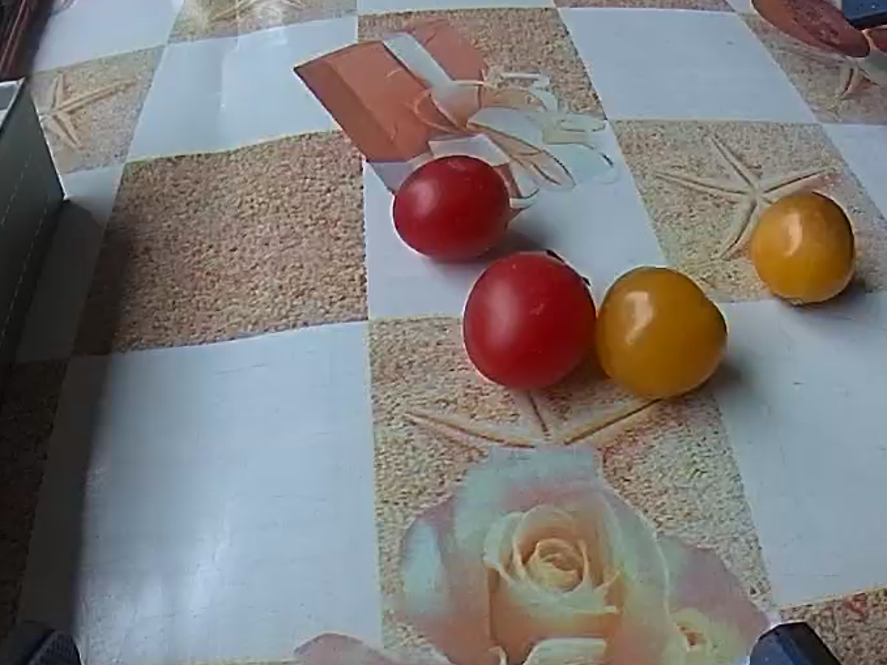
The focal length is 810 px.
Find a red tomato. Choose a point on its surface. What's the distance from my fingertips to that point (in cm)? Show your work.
Where the fingertips would meet: at (413, 610), depth ≈ 13.1 cm
Red tomato: at (532, 311), depth ≈ 13.4 cm
Ahead = object depth - fingertip depth = 13.4 - 13.1 = 0.3 cm
Right of the fingertips ≈ 2.0 cm
Down from the fingertips ≈ -5.0 cm
Total distance = √(ahead² + right² + down²) = √(0.3² + 2.0² + (-5.0)²) = 5.4 cm
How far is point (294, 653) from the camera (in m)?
0.118
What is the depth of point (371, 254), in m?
0.168
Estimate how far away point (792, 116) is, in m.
0.198
